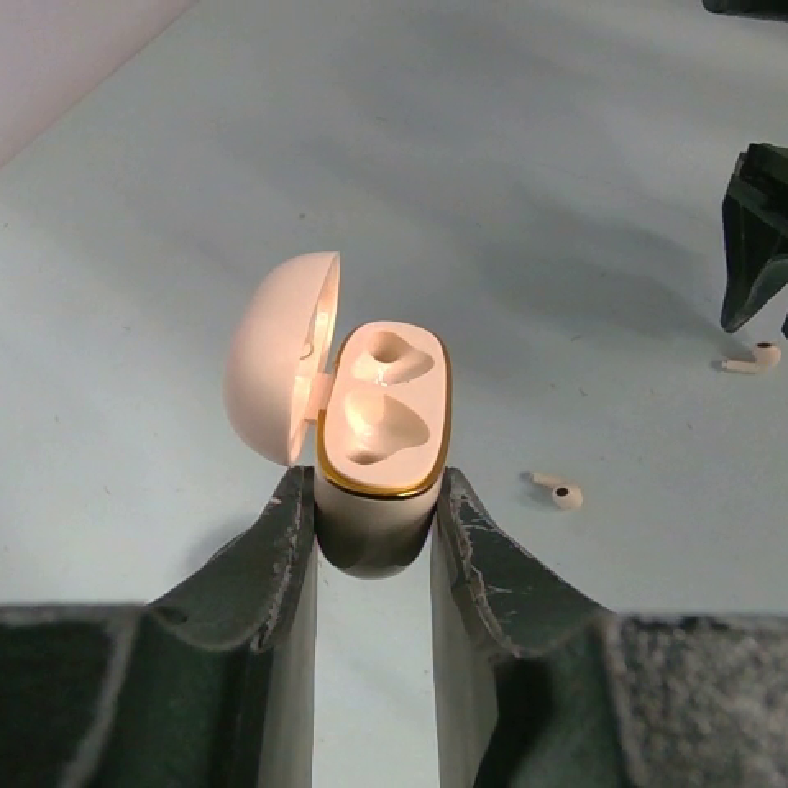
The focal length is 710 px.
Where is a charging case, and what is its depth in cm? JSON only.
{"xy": [375, 403], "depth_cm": 12.5}
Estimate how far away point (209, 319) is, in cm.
48.0
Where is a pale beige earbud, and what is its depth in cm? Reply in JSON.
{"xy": [767, 352], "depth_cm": 41.0}
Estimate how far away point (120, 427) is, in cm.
45.3
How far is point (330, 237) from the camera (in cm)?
49.7
